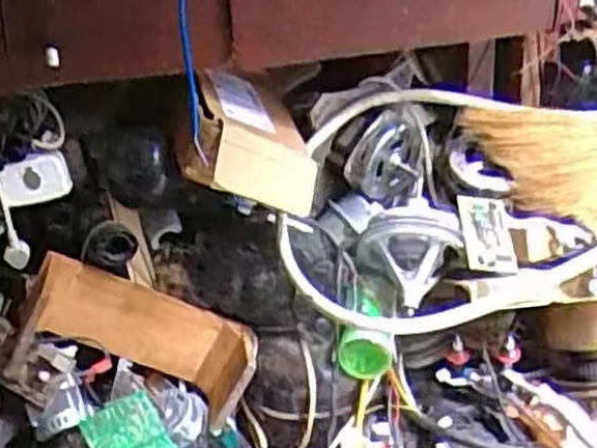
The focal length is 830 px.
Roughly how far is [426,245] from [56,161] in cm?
48.3

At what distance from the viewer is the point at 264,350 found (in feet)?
3.71

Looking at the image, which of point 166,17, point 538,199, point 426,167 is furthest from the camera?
point 426,167

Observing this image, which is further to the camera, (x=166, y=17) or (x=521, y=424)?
(x=521, y=424)

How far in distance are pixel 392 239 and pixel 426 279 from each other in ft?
0.23

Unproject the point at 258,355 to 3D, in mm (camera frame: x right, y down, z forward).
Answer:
(-54, 176, 1108)

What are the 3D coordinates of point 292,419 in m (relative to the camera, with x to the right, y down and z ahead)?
(-0.008, 0.259, 1.101)

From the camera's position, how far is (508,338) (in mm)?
1128

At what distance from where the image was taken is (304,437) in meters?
1.11

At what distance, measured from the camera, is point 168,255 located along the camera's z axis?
114.0cm

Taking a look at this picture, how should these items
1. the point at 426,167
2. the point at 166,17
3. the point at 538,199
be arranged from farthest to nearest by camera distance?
the point at 426,167, the point at 538,199, the point at 166,17

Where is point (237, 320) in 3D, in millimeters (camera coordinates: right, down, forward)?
(-85, 136, 1156)

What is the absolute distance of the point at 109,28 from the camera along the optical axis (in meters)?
0.96

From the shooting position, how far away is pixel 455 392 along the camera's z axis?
3.832ft

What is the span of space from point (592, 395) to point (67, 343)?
0.70 meters

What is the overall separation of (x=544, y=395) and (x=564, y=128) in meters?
0.36

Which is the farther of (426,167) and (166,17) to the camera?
(426,167)

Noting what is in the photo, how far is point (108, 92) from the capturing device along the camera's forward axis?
1.04 m

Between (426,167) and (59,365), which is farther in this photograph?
(426,167)

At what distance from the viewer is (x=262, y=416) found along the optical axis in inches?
44.29

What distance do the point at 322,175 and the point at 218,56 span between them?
241 mm

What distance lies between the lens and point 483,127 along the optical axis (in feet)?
3.72

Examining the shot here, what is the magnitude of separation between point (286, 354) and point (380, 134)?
32.2 centimetres
